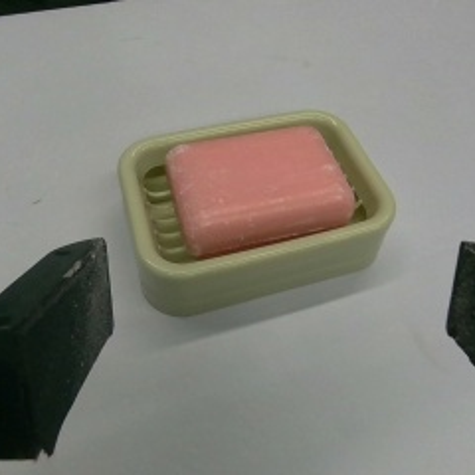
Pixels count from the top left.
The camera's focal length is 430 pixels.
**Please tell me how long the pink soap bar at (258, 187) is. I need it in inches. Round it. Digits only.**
3

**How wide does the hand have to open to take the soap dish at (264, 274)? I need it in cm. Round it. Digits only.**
12

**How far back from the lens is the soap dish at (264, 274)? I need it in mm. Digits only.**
189

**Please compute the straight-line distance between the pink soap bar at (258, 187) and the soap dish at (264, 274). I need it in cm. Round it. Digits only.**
4

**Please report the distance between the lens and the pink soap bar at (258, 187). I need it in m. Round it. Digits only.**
0.19

